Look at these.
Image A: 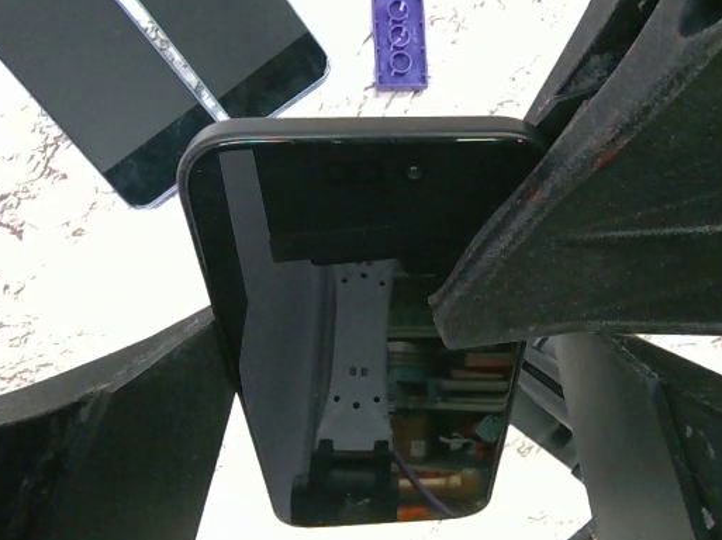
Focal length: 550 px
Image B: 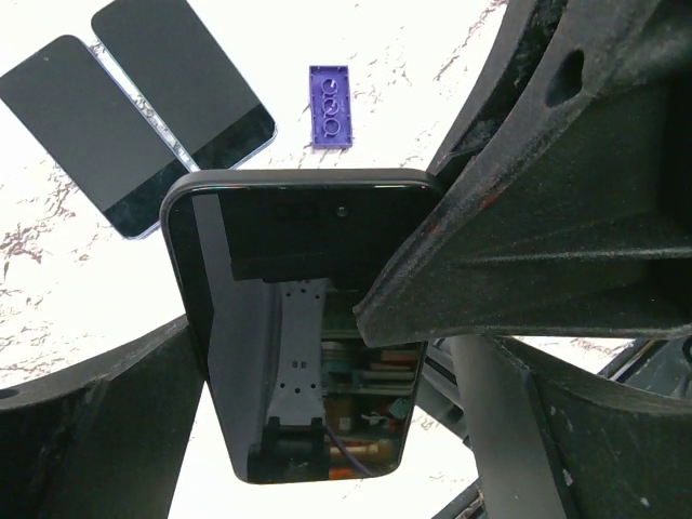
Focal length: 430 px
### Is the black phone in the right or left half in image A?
left

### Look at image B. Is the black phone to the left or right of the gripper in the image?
left

